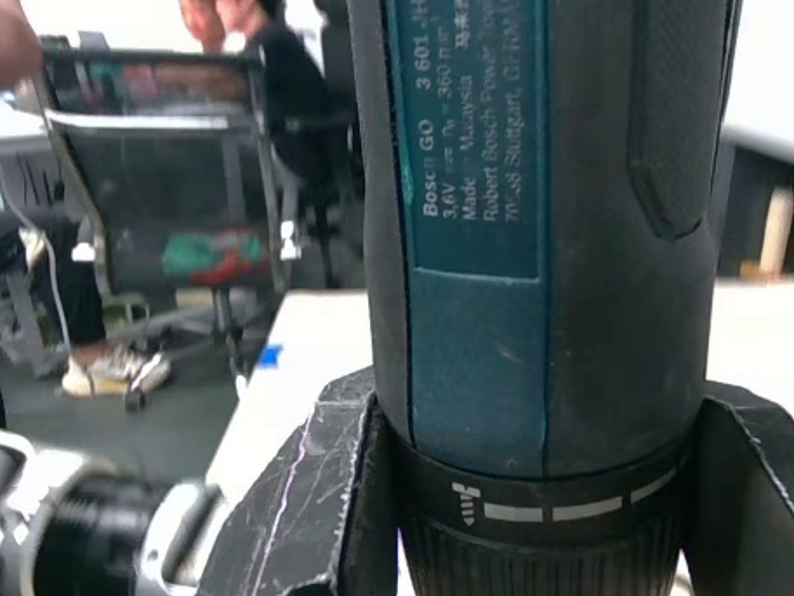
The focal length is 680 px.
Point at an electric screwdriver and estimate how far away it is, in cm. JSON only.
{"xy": [539, 39], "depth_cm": 5.7}
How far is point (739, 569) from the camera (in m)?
0.071
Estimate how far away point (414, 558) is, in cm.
8.5
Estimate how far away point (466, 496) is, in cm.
7.2
